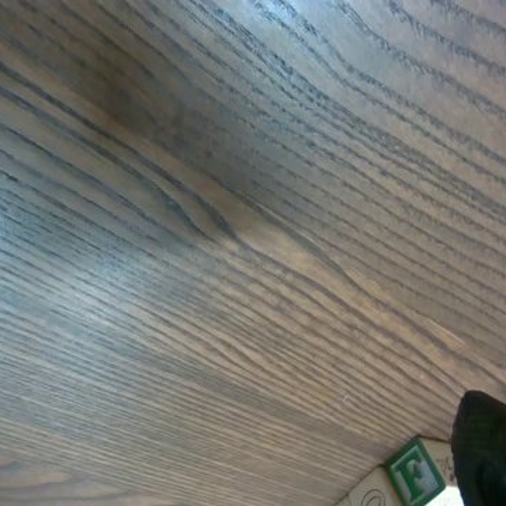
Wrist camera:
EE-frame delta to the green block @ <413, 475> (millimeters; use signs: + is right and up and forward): (110, -140, 94)
